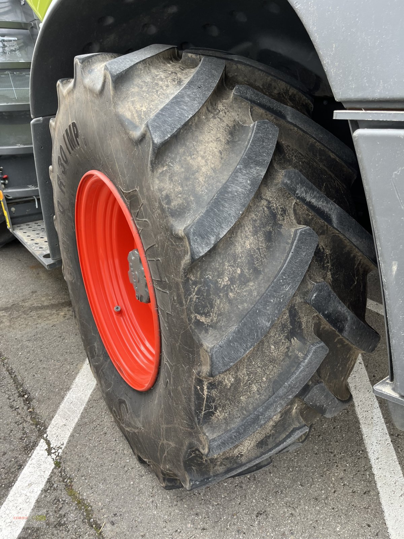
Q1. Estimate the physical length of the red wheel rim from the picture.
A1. ~85 cm

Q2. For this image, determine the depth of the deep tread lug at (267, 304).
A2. ~150 cm

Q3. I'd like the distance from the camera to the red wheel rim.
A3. ~239 cm

